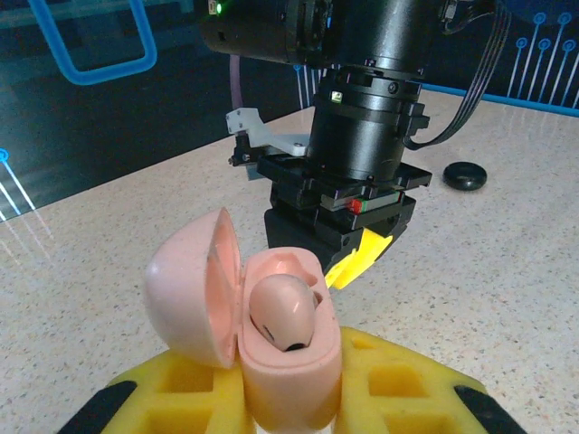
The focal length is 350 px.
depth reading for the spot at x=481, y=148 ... 20 inches.
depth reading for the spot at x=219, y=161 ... 22 inches.
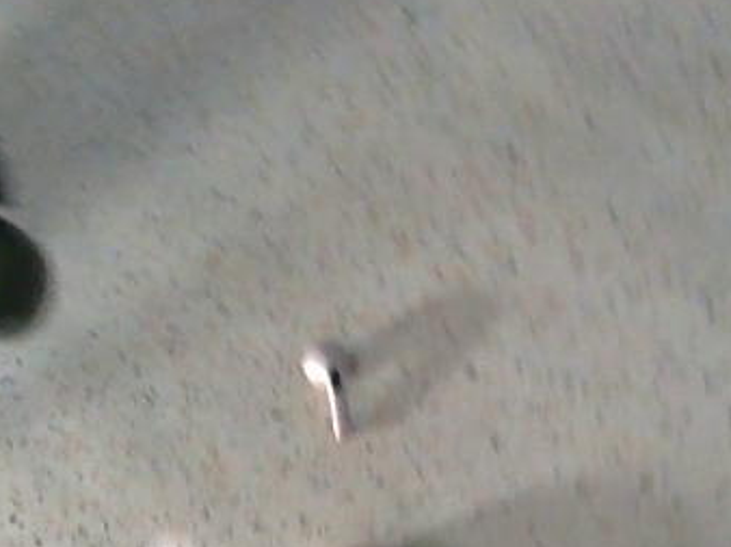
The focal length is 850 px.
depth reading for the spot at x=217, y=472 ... 12 inches.
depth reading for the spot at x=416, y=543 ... 10 inches.
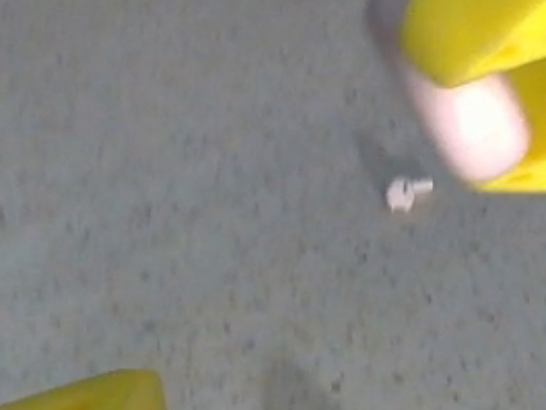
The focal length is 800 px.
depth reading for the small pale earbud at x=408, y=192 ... 15 inches.
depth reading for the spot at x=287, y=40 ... 20 inches.
